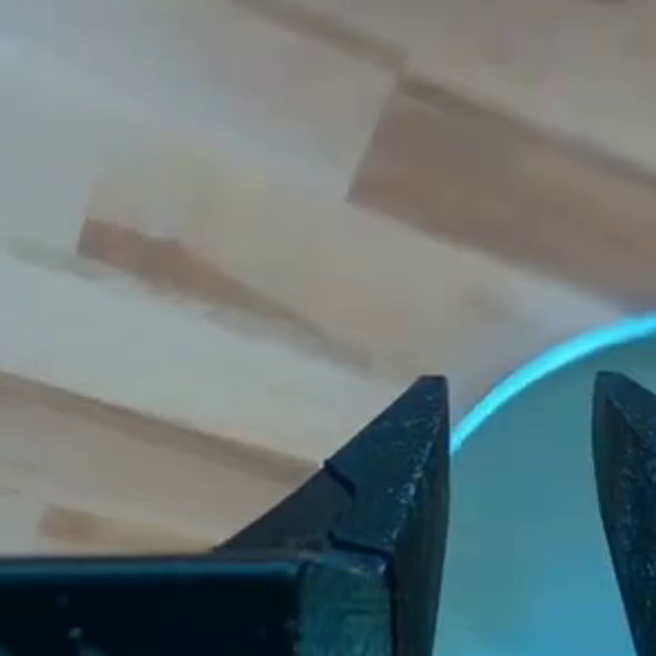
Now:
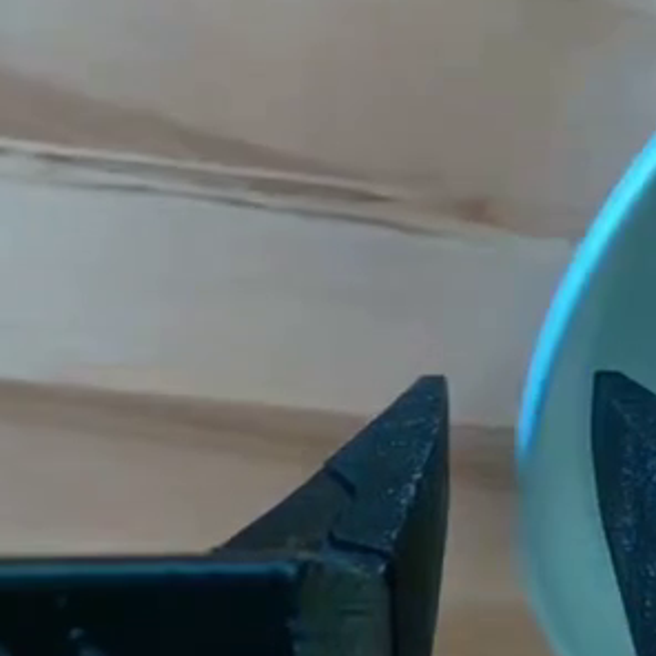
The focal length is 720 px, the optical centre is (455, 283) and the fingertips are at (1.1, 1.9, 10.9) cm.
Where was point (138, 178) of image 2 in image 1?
[257, 328]
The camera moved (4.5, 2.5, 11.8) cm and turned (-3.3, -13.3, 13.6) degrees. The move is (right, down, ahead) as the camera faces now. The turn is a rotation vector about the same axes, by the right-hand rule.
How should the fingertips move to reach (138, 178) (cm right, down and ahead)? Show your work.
In image 1: (257, 328)
Lens distortion: small
Without the rotation = (257, 328) rotated by (3.3, 13.3, -13.6) degrees = (438, 310)
Parallax in x = 438 − 138 = 300 px
Pixels from centre = 438 − 455 = -17 px
Depth = (focal length × move right − pixels from centre × move ahead) ÷ parallax = (720 × 4.5 − (-17) × 11.8) ÷ 300 = (3240 − (-200.6)) ÷ 300 = 3440.6 ÷ 300 = 11.5 cm
Right of the camera = (x − centre x) × depth ÷ focal length = (138 − 455) × 11.5 ÷ 720 = -5.1 cm
Down from the camera = (y − centre y) × depth ÷ focal length = (178 − 283) × 11.5 ÷ 720 = -1.7 cm
From the fingertips = (right, down, depth) − fingertips = (-5.1, -1.7, 11.5) − (1.1, 1.9, 10.9) = (-6.2, -3.6, 0.6) cm
Would closing now pinch that exact spot? no
